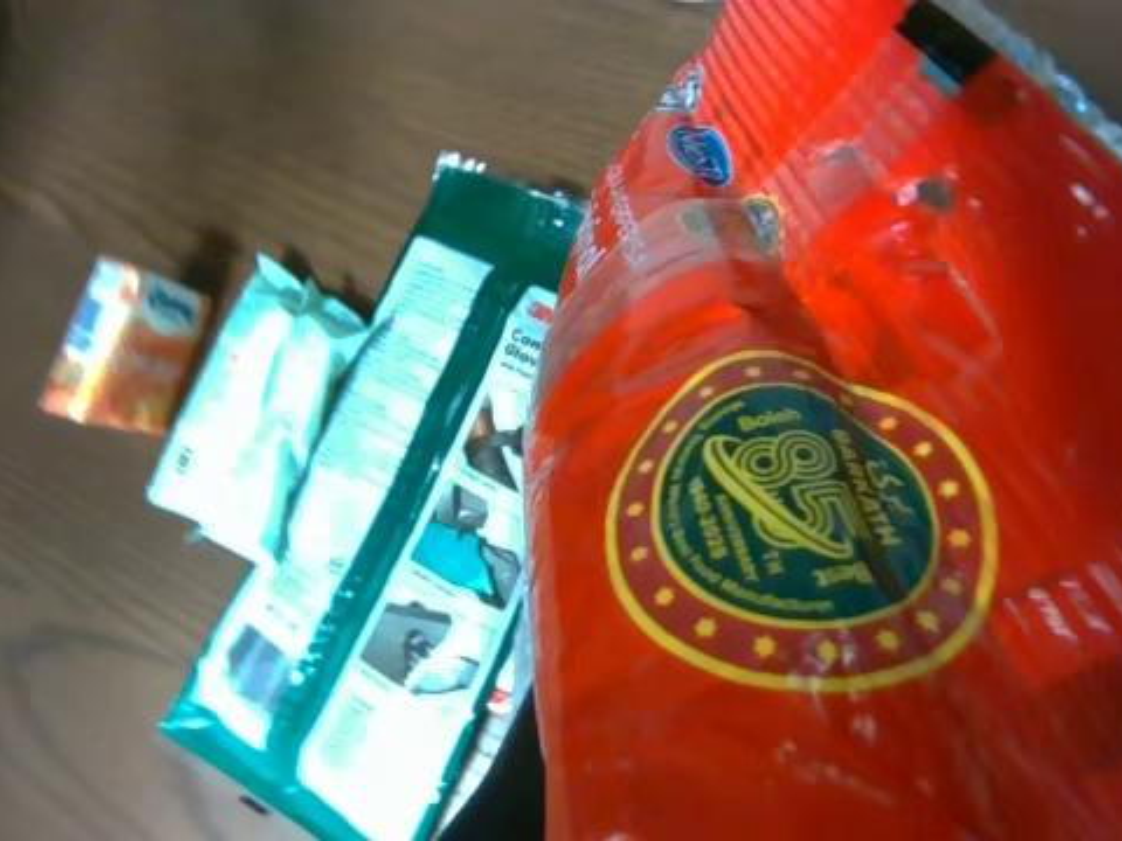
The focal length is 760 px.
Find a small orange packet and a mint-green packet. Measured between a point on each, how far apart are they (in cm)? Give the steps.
Small orange packet: pixel (118, 374), depth ≈ 34.4 cm
Mint-green packet: pixel (330, 704), depth ≈ 32.5 cm
Gap across the image ≈ 17.7 cm
Depth gap = 34.4 − 32.5 = 1.9 cm
Distance = √(gap across the image² + depth gap²) = √(17.7² + 1.9²) = 17.8 cm
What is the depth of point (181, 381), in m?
0.373
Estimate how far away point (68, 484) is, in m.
0.393
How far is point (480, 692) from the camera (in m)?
0.315
